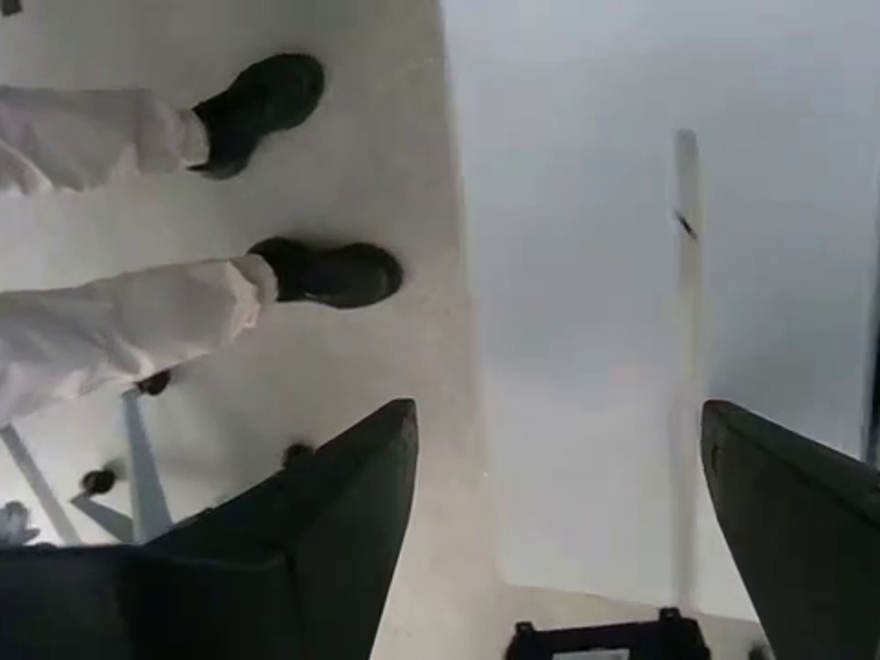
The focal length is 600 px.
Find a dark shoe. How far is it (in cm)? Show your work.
Position in the image: (270, 99)
Opposite edges: (209, 145), (316, 61)
Size in pixels = sqrt((316 - 209)**2 + (145 - 61)**2) = 136 px
Actual size ~ 23.3 cm
Distance = focal length * actual size / size in pixels = 600 * 23.3 / 136 = 102.8 cm
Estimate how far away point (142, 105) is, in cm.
89.1
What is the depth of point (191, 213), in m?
1.160
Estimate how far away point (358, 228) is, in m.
1.060
